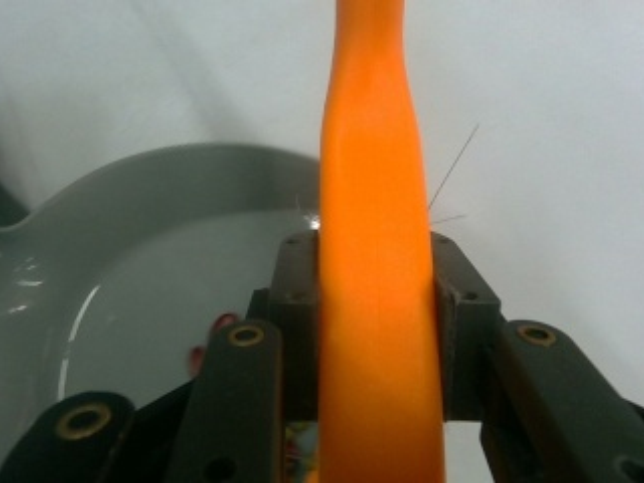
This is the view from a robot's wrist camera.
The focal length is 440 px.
I want to know how far the pan seen at [131, 232] is from the spatula handle seen at [373, 232]. Answer in m. Return JSON. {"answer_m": 0.151}
Tell me how far into the scene the pan seen at [131, 232] sits, measured from the camera. Answer in m. Return JSON. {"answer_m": 0.203}
Tell me whether the spatula handle seen at [373, 232] is closer to the camera than the point at [117, 371]. Return JSON. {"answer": true}
please estimate depth for the point at [389, 43]
Answer in m. Return JSON. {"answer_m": 0.108}
How far into the scene is the point at [530, 186], counting from the camera? Answer in m. Return JSON. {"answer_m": 0.204}
I need to know which is nearer the camera, the point at [101, 55] or the point at [532, 264]. Return JSON. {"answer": "point at [532, 264]"}
how far is the point at [45, 117] from the point at [530, 186] in real life
Answer in m. Return JSON. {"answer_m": 0.262}
